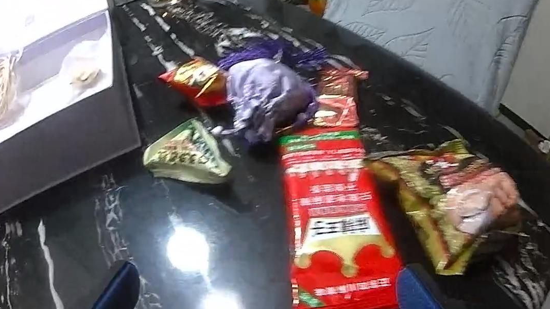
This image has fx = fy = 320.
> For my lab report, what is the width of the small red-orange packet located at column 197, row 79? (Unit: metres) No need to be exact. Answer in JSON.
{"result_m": 0.03}
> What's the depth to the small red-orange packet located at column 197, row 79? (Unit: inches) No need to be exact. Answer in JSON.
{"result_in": 9}
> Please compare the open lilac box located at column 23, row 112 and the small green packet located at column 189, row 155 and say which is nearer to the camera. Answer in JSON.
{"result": "small green packet"}
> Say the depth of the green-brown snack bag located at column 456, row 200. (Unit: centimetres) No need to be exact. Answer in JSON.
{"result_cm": 13}
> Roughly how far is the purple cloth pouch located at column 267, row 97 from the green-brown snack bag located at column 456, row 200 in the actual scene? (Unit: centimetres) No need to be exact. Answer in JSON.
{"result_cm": 13}
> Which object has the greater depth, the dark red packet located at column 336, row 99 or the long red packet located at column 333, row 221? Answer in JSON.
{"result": "dark red packet"}
